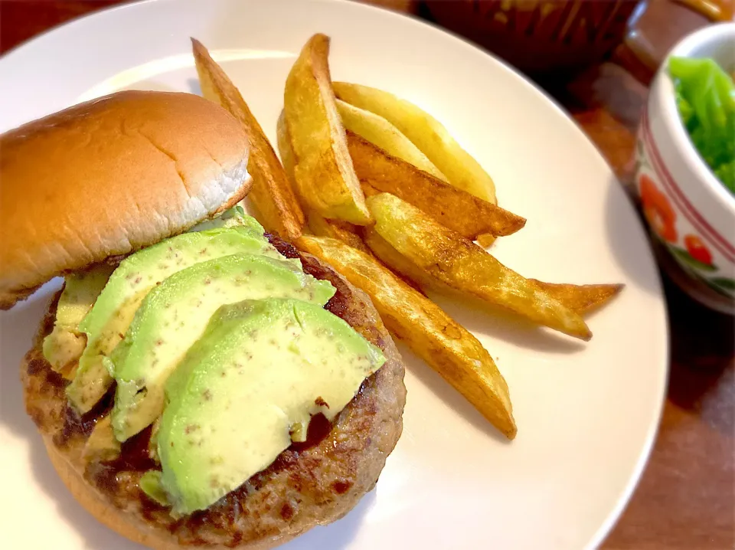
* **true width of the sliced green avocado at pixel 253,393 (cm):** 3.3
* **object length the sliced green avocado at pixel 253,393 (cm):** 6.2
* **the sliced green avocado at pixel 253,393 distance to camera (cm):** 17.7
